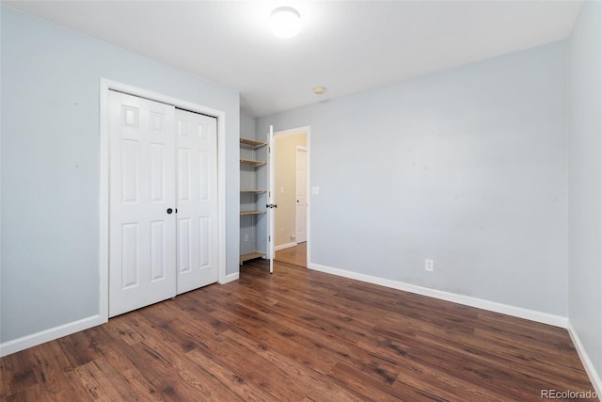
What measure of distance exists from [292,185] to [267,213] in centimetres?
133

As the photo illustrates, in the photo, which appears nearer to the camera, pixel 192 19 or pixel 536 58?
pixel 192 19

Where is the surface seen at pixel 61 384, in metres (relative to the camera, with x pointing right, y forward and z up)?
(-1.52, 1.64, -1.16)

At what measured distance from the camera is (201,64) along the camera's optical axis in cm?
280

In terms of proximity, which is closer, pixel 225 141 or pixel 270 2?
pixel 270 2

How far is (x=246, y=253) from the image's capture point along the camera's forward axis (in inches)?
183

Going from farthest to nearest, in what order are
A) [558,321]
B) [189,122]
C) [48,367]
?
[189,122] > [558,321] > [48,367]

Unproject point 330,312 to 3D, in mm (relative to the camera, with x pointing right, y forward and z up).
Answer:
(299, 2617, -1119)

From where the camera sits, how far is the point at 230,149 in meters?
3.49

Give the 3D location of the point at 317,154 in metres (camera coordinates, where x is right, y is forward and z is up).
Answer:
(0.25, 3.98, 0.71)

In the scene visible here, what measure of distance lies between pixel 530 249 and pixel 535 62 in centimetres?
175

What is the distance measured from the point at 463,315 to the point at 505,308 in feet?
1.45

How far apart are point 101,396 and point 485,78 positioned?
407 centimetres

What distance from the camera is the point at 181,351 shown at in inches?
77.5

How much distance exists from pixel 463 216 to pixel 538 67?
1.53m

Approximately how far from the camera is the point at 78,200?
7.37ft

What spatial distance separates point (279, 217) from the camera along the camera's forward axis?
530 cm

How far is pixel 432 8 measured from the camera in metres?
1.93

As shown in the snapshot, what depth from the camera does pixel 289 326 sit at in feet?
7.68

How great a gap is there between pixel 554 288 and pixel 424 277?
110 cm

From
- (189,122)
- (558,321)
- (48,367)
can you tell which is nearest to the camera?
(48,367)

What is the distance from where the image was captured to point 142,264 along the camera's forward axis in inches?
106

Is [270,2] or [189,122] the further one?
[189,122]
